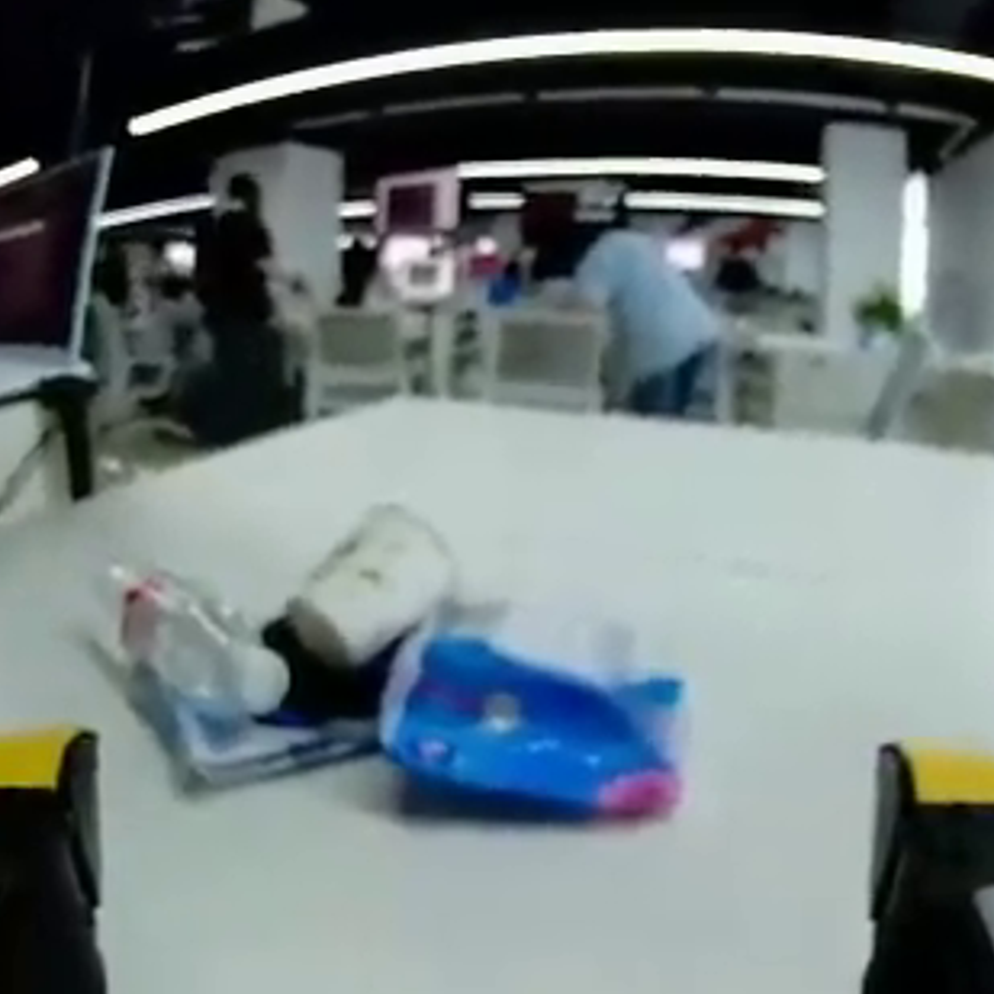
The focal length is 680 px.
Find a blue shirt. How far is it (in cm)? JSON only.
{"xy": [661, 323], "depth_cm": 264.4}
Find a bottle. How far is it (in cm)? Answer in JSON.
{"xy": [181, 635], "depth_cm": 32.8}
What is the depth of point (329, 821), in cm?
26.3
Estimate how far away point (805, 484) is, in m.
0.770
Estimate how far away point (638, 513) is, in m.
0.669
